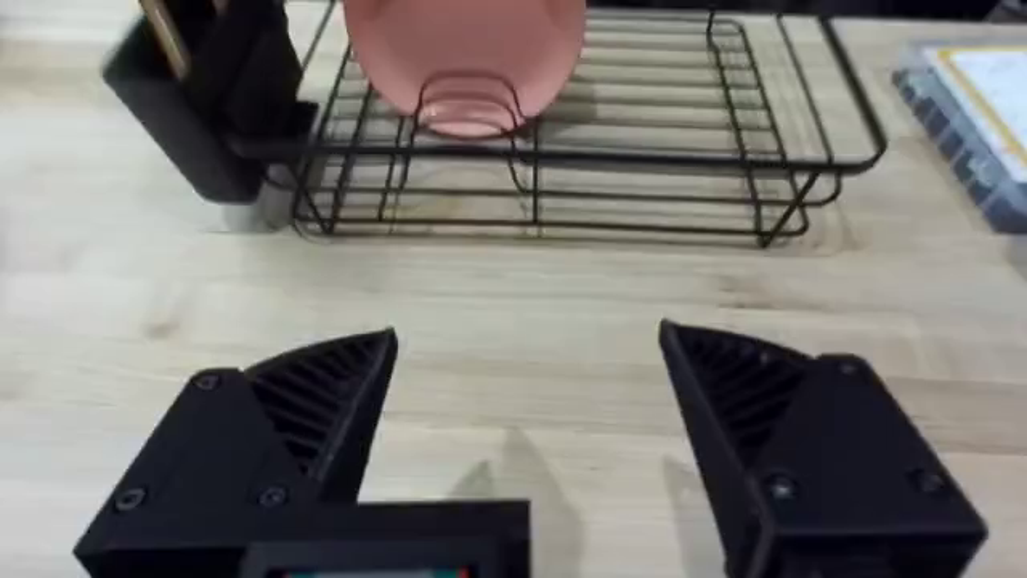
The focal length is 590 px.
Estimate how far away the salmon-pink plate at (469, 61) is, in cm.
45.2
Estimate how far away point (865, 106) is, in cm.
36.7
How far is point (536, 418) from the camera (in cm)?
35.1
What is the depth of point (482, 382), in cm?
36.3
